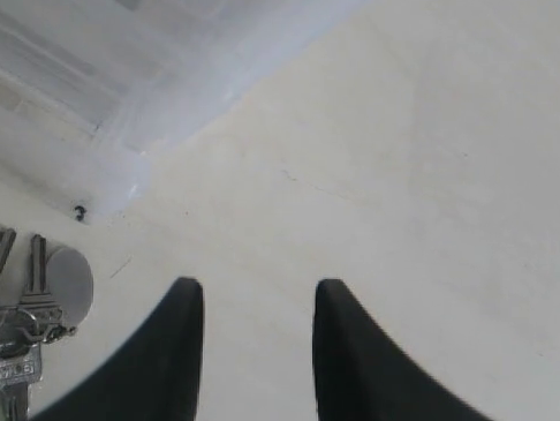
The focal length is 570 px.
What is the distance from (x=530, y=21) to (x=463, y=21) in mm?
107

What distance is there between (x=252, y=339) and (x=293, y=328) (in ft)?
0.096

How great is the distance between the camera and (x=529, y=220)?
50.3 cm

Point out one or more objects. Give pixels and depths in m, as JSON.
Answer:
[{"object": "keys", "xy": [7, 324], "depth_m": 0.270}]

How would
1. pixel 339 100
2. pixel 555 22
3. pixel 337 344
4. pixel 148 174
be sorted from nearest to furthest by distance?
pixel 337 344, pixel 148 174, pixel 339 100, pixel 555 22

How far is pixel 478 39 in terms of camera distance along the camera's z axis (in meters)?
0.525

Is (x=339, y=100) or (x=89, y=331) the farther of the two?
(x=339, y=100)

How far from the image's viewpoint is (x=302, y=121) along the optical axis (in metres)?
0.396

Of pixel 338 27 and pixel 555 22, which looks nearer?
pixel 338 27

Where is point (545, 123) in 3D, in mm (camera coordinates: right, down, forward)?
(255, -83, 549)

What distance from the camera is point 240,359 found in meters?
0.335

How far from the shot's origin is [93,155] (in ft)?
1.026

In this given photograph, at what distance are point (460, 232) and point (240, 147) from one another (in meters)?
0.199

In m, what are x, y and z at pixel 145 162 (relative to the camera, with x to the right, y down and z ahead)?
(-0.078, -0.028, 0.329)

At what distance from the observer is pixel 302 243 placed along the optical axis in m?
0.375

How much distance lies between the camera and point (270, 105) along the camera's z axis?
1.261ft

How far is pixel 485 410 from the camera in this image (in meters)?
0.427

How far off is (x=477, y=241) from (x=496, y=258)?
0.023 m
